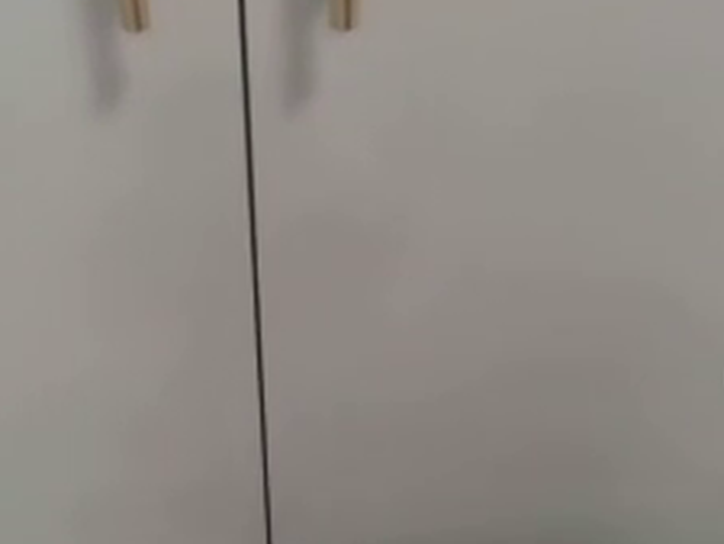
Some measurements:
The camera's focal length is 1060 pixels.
> Check: pixel (497, 114) nearer than 900 millimeters to camera?
yes
> Where along the depth axis is pixel (37, 336), counting from the camera (mm)?
466 millimeters, roughly.
> Checking: how far is the cabinet doors at pixel (542, 297) from my camera right now (mm)?
I'd estimate 473 millimeters.
> What's the depth of pixel (696, 265) in this frame (mm)?
It's about 469 millimeters away.
> Camera-to-pixel (213, 249) range (mm)?
445 millimeters, roughly.
> For this image, is pixel (677, 474) less than 1000 millimeters away from the camera?
yes
